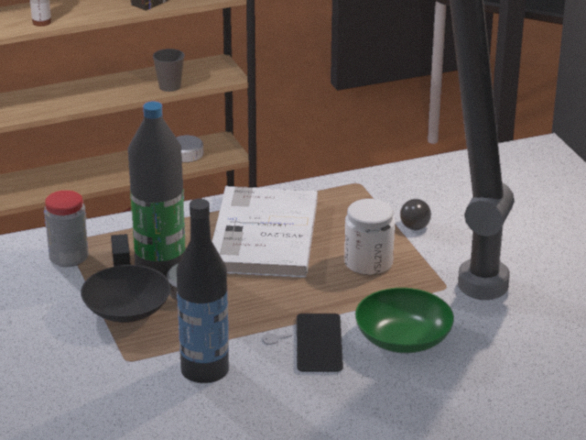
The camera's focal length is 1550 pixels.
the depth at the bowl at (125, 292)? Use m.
about 2.58m
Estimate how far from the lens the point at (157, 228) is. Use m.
about 2.56m
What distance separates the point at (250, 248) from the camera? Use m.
about 2.66m
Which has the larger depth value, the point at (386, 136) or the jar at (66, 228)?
the point at (386, 136)
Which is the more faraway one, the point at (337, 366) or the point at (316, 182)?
the point at (316, 182)
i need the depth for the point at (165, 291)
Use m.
about 2.54m
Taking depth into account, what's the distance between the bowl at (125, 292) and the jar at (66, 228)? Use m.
about 0.15m
